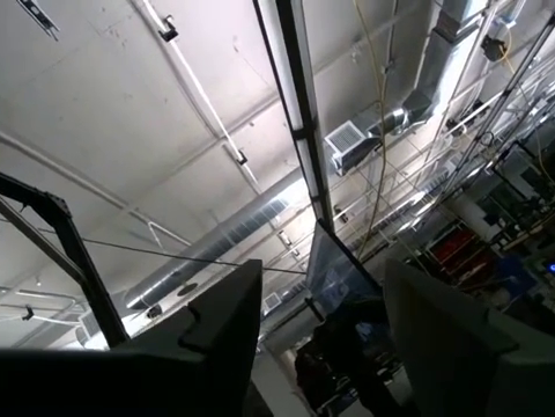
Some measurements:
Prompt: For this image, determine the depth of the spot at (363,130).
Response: 3.9m

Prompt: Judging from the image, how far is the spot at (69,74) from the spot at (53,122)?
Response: 0.3m

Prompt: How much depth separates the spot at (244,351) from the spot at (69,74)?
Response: 2.1m

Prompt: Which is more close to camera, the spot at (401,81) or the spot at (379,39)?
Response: the spot at (379,39)

